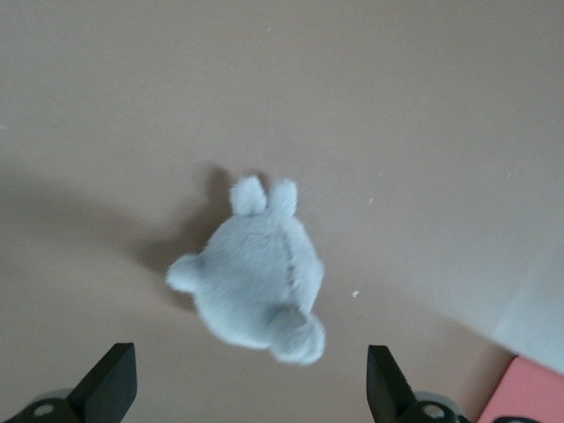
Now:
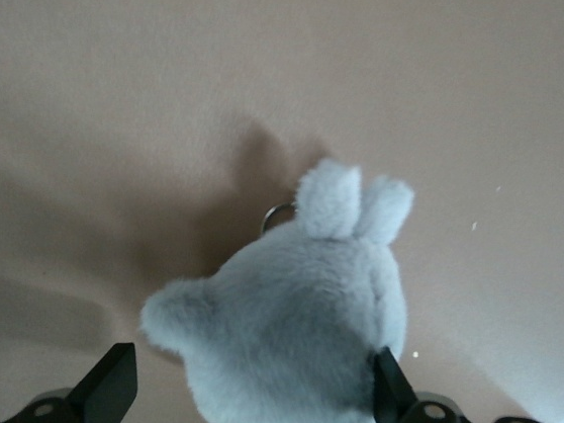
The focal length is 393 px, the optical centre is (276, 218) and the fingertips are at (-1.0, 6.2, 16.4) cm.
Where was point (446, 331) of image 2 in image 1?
[375, 274]
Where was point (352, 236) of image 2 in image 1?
[265, 211]
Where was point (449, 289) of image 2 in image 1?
[367, 245]
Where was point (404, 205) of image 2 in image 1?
[292, 190]
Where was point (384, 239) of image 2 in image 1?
[288, 211]
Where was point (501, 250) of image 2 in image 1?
[397, 212]
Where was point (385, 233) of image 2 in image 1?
[286, 207]
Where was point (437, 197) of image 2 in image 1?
[339, 187]
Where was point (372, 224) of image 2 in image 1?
[276, 204]
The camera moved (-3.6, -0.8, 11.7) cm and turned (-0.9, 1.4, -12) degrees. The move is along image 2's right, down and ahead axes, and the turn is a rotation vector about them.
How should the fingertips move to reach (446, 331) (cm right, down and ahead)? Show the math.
Match in image 1: (375, 274)
Lens distortion: small
Corrected for the turn = (375, 274) rotated by (0.9, -1.4, 12) degrees = (352, 286)
Shift in x = 352 - 446 = -94 px
Pixels from centre = 352 - 276 = 76 px
Depth = (focal length × move right - pixels from centre × move ahead) / shift = (393 × (-3.6) - 76 × 11.7) / (-94) = (-1414.8 - 889.2) / (-94) = -2304 / (-94) = 24.5 cm
Right of the camera = (x - centre x) × depth / focal length = (446 - 276) × 24.5 / 393 = 10.6 cm
Down from the camera = (y - centre y) × depth / focal length = (331 - 218) × 24.5 / 393 = 7.0 cm
From the fingertips = (right, down, depth) - fingertips = (10.6, 7.0, 24.5) - (-1.0, 6.2, 16.4) = (11.6, 0.8, 8.1) cm
Between the fingers? no
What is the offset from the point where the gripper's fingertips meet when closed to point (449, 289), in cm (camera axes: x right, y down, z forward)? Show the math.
Match in image 1: (367, 245)
Lens distortion: small
Corrected for the turn = (367, 245) rotated by (0.9, -1.4, 12) degrees = (350, 256)
Shift in x = 350 - 449 = -99 px
Pixels from centre = 350 - 276 = 74 px
Depth = (focal length × move right - pixels from centre × move ahead) / shift = (393 × (-3.6) - 74 × 11.7) / (-99) = (-1414.8 - 865.8) / (-99) = -2280.6 / (-99) = 23.0 cm
Right of the camera = (x - centre x) × depth / focal length = (449 - 276) × 23.0 / 393 = 10.1 cm
Down from the camera = (y - centre y) × depth / focal length = (289 - 218) × 23.0 / 393 = 4.2 cm
From the fingertips = (right, down, depth) - fingertips = (10.1, 4.2, 23.0) - (-1.0, 6.2, 16.4) = (11.1, -2.0, 6.6) cm
Between the fingers? no
